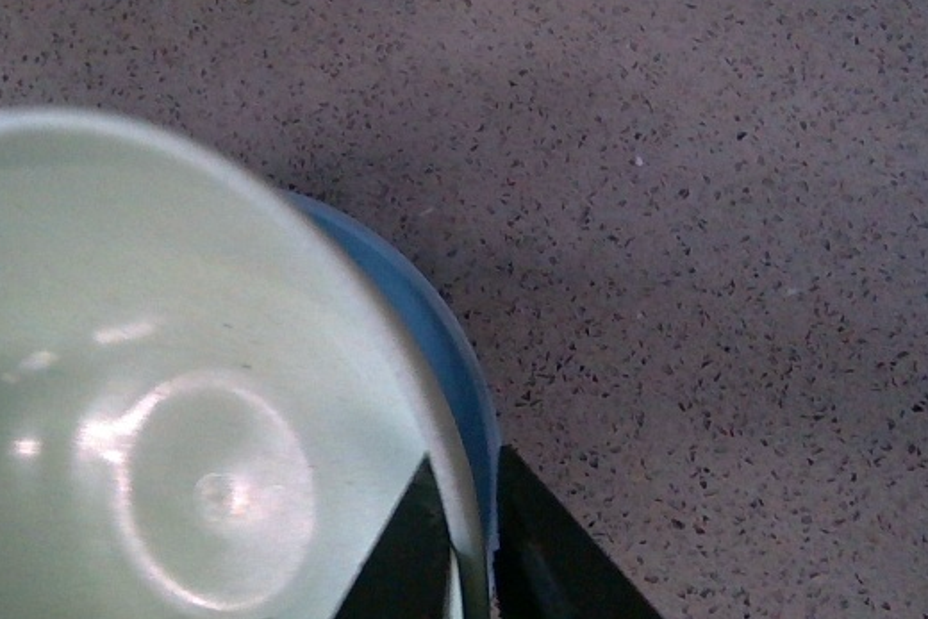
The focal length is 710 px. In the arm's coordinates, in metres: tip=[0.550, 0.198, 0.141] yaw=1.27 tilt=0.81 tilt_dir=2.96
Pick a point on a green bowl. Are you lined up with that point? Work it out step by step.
Green bowl: pixel (91, 455)
Where the gripper would land if lowered straight down: (449, 462)
Error right in the picture ~ -0.079 m
Error up in the picture ~ 0.003 m
Picture right, in the arm's axes = (cos(yaw), sin(yaw)) = (cos(1.27), sin(1.27)) = (0.296, 0.955)
Picture up, in the arm's axes = (-sin(yaw), cos(yaw)) = (-0.955, 0.296)
Move = error right * picture right + error up * picture up = -0.079 * (0.296, 0.955) + 0.003 * (-0.955, 0.296) = (-0.026, -0.075) m
Target = tip + move = (0.550, 0.198) + (-0.026, -0.075) = (0.524, 0.123) m
Distance to move = sqrt((-0.026)**2 + (-0.075)**2) = 0.079 m
Lined up (within 0.02 m)? 0.079 >= 0.02, so no
